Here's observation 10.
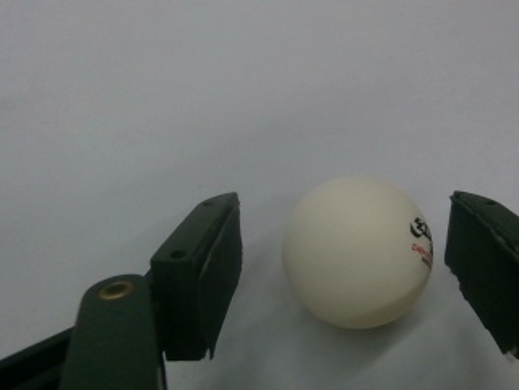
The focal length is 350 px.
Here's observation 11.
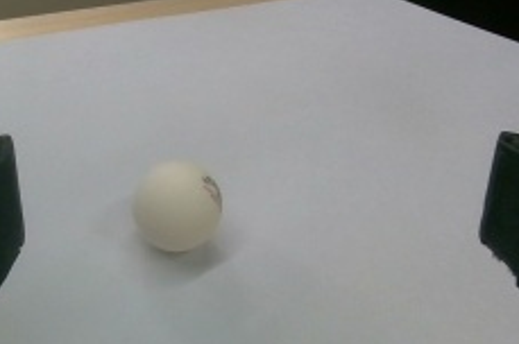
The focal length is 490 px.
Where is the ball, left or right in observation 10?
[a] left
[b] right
[b] right
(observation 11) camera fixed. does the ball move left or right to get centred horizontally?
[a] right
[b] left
[a] right
